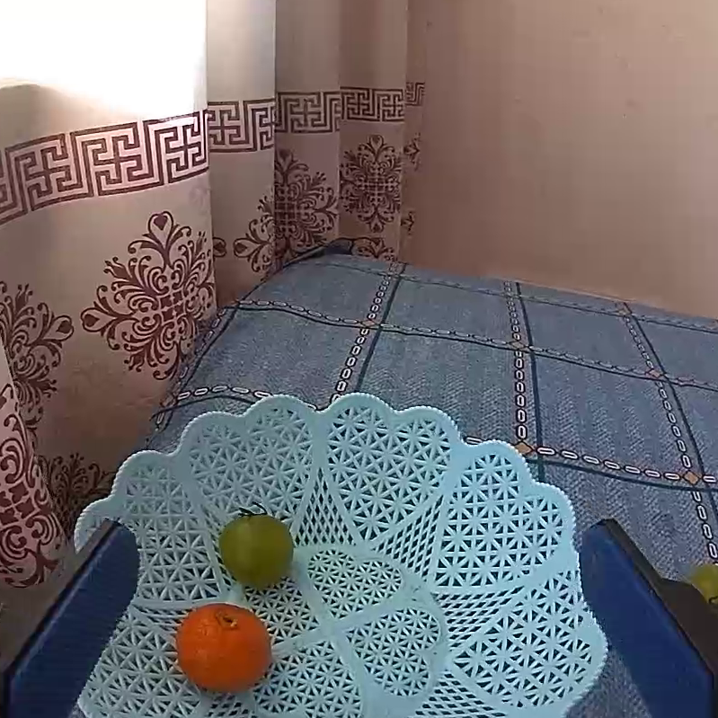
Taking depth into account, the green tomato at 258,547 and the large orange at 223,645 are 56 millimeters apart.
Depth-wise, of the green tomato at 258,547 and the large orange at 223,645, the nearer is the large orange.
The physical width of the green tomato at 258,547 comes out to 34 millimeters.
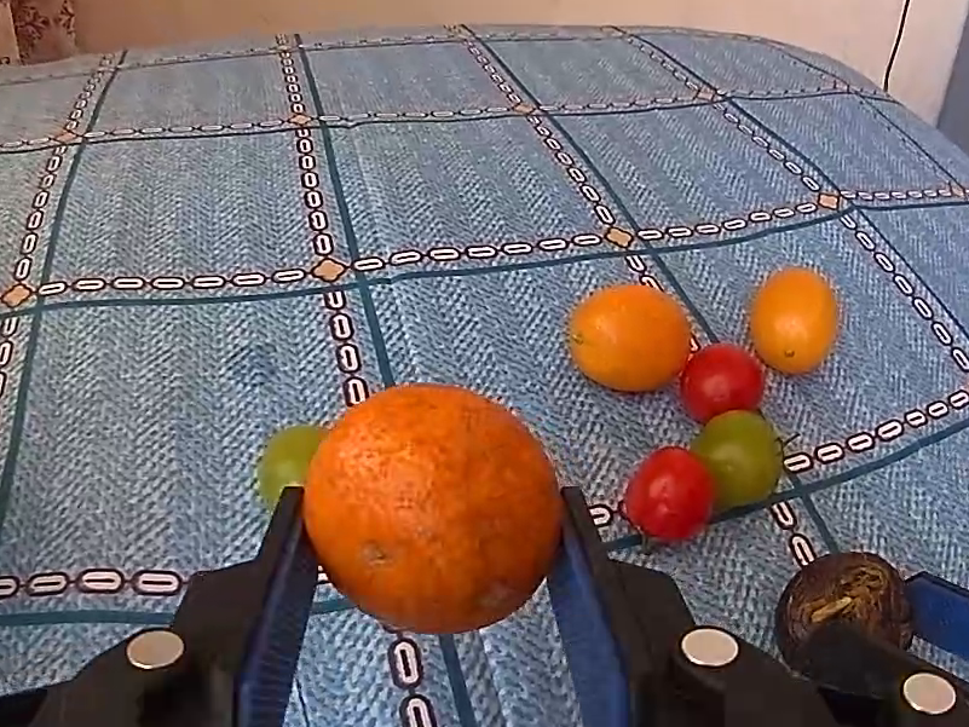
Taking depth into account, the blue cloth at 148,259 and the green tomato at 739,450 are 231 millimeters apart.
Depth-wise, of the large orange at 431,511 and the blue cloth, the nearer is the large orange.
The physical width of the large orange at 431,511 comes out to 37 millimeters.
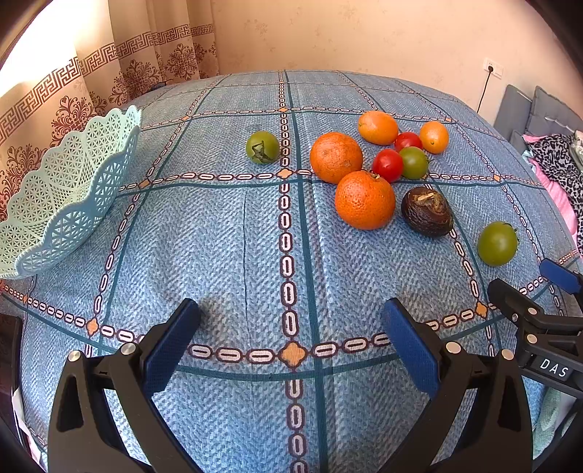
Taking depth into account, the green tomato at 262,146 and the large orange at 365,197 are 92 millimeters apart.
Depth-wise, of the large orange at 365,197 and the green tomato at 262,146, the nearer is the large orange.
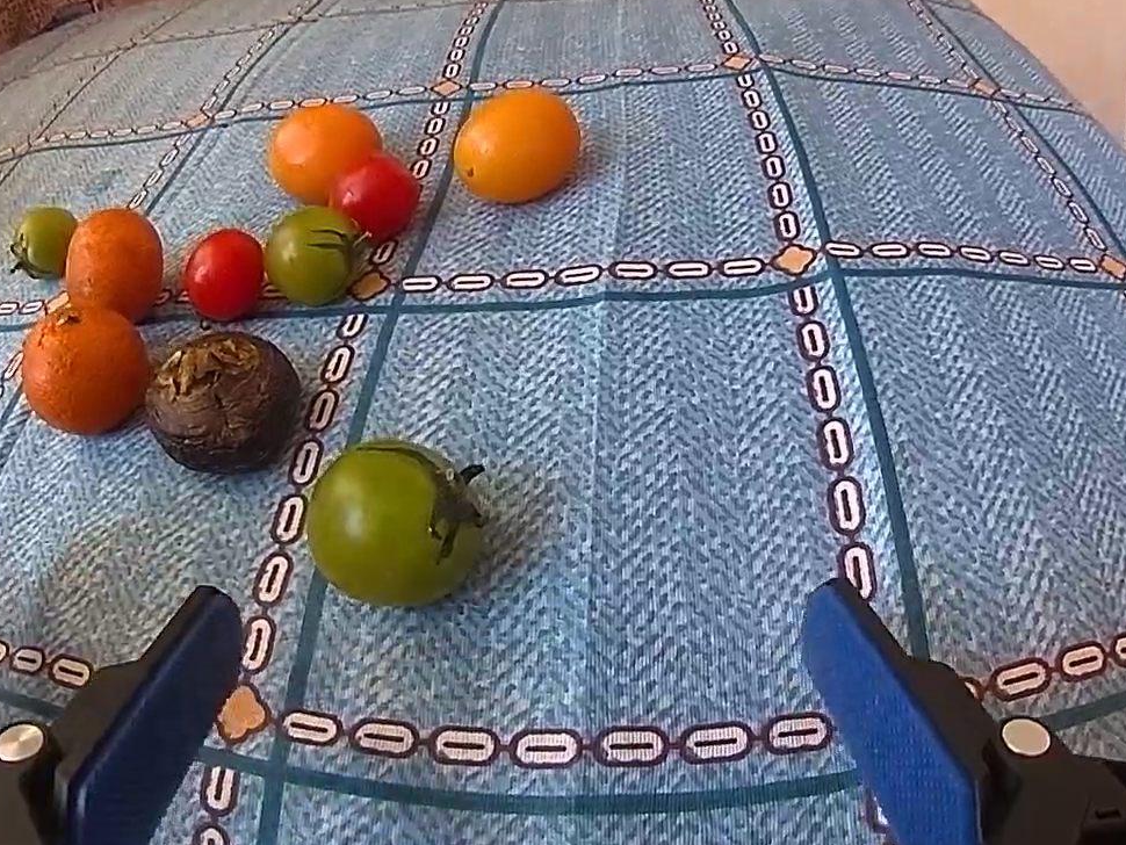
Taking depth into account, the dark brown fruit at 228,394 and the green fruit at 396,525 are 65 millimeters apart.
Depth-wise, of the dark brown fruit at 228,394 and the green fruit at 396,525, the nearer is the green fruit.
